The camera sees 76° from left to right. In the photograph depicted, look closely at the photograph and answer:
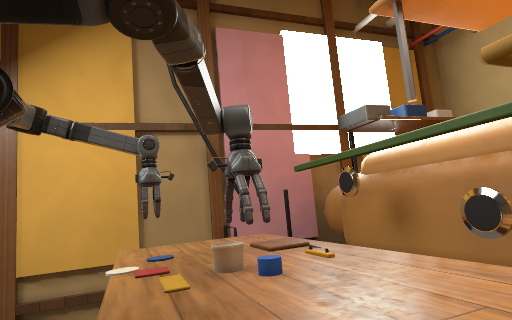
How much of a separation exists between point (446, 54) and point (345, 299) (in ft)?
13.397

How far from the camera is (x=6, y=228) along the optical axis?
2.117 metres

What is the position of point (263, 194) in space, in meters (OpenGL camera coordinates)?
(0.018, -0.085, -0.804)

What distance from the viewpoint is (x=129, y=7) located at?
478mm

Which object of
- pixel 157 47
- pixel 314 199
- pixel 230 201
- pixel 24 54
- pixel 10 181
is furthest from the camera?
pixel 314 199

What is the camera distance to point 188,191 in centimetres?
262.6

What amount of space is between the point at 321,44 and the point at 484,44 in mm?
1720

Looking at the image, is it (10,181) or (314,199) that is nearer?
(10,181)

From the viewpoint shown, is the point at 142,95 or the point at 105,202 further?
the point at 142,95

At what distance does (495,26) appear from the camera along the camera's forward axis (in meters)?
3.291

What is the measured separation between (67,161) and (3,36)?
969 millimetres

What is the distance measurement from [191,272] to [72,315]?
1785mm

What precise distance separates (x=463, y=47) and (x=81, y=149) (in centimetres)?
392.7

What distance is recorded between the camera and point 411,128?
3305mm

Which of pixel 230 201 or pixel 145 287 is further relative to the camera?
pixel 230 201

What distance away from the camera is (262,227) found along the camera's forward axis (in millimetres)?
2747

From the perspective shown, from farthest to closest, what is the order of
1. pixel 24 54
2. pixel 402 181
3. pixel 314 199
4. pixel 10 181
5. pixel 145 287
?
pixel 314 199, pixel 24 54, pixel 10 181, pixel 402 181, pixel 145 287

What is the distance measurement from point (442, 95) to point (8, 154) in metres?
4.238

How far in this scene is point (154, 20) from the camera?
0.507 meters

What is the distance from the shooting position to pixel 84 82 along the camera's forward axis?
95.66 inches

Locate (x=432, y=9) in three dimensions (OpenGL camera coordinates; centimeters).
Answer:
(91.5, 78.0, -170.0)

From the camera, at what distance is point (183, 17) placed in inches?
22.71

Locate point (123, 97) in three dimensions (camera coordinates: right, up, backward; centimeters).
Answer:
(-101.5, 47.9, -251.2)
